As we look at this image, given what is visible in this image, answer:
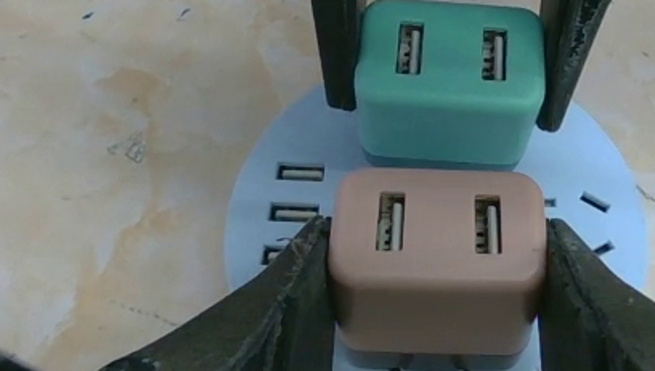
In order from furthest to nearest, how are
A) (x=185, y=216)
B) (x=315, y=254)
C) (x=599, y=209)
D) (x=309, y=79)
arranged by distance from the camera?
(x=309, y=79) → (x=185, y=216) → (x=599, y=209) → (x=315, y=254)

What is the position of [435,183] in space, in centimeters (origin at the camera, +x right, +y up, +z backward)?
(2.1, 0.0, -13.0)

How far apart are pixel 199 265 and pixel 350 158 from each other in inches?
2.27

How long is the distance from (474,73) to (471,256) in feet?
0.134

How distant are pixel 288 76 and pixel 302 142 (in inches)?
2.22

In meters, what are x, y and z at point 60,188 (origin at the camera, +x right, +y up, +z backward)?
(-0.080, 0.000, -0.228)

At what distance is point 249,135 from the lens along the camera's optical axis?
0.231 m

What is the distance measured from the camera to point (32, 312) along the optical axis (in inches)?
8.23

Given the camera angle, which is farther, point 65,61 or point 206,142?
point 65,61

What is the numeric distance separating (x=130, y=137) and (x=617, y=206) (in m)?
0.152

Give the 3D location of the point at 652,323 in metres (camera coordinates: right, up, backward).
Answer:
(0.042, -0.018, -0.086)

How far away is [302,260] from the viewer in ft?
0.392

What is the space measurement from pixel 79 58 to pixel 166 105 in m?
0.039

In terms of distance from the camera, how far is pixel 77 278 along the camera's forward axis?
21.3cm

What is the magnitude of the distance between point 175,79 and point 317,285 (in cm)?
14.7

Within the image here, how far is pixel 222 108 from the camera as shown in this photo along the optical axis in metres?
0.237

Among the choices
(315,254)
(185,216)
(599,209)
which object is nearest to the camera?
(315,254)

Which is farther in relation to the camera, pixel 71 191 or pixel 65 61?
pixel 65 61

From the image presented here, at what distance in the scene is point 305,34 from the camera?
0.249 m

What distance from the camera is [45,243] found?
21.9cm

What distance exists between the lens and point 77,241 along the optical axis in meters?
0.218

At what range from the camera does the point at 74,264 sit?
21.5 cm

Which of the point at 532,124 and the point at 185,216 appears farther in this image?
the point at 185,216
